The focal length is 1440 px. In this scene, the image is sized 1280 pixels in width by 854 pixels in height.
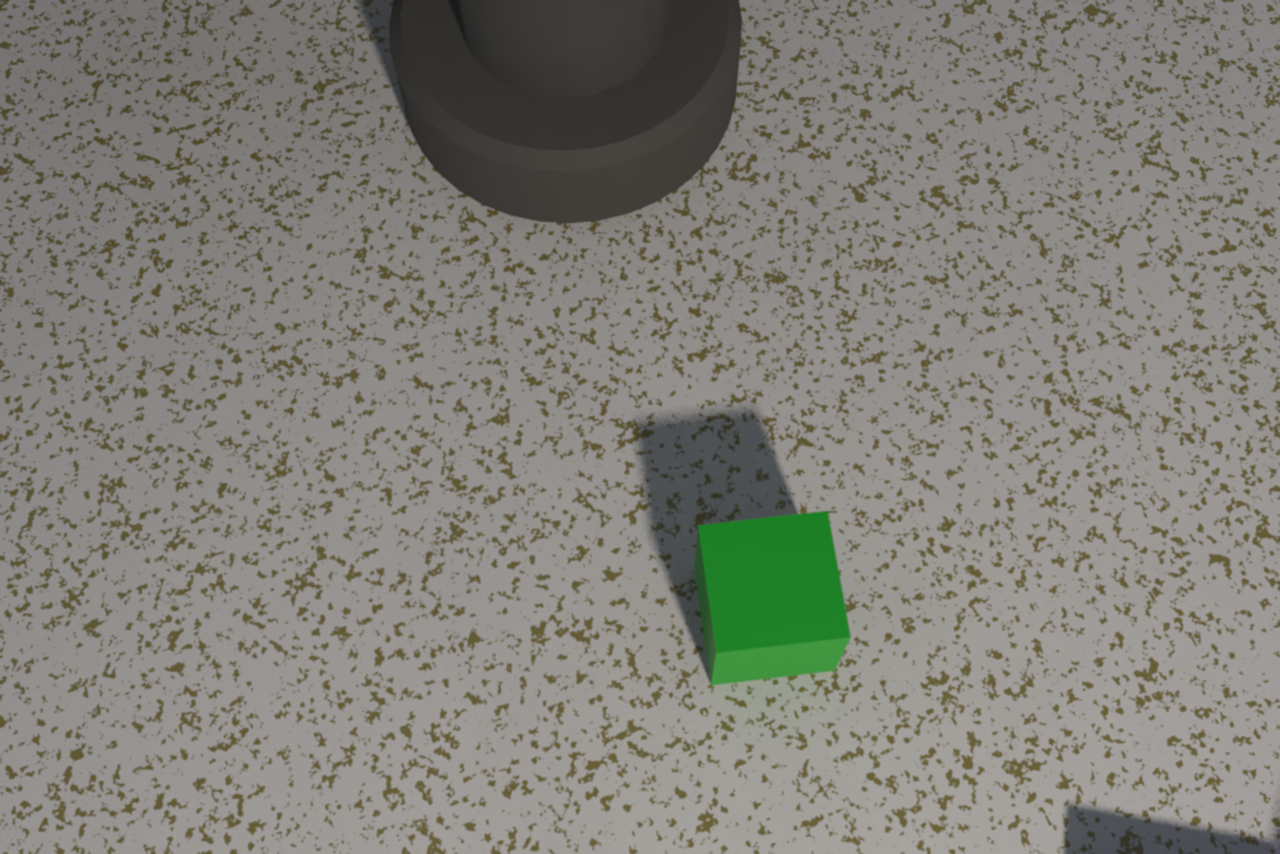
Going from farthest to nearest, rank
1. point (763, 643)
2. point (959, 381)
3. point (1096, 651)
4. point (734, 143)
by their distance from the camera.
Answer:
point (734, 143), point (959, 381), point (1096, 651), point (763, 643)

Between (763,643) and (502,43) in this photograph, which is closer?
(763,643)

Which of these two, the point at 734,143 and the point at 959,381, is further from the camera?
the point at 734,143

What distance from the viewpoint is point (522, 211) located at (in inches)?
16.51

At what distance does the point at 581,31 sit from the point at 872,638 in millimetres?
175

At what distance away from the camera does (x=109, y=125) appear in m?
0.441

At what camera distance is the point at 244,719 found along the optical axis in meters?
0.368

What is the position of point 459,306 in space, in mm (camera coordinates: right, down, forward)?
(-52, -35, 416)

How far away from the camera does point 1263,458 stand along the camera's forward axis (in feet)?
1.298

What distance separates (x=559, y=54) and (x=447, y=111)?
0.122ft

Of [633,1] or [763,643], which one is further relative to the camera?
[633,1]

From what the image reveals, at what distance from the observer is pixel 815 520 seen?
0.355 metres

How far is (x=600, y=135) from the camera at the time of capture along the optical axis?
397mm

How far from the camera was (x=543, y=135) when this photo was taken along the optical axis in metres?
0.397

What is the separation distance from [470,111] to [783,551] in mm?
152

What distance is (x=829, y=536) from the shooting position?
353mm

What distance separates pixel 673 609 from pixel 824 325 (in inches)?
3.73

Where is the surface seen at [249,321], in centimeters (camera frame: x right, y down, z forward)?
(-11.2, -3.0, 41.4)

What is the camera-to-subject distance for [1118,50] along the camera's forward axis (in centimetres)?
45.1

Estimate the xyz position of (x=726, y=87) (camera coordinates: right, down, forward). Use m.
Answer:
(0.025, -0.097, 0.411)

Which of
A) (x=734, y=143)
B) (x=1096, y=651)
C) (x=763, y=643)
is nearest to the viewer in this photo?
(x=763, y=643)

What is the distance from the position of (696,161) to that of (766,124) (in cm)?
3.2

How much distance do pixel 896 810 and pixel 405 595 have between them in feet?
0.450
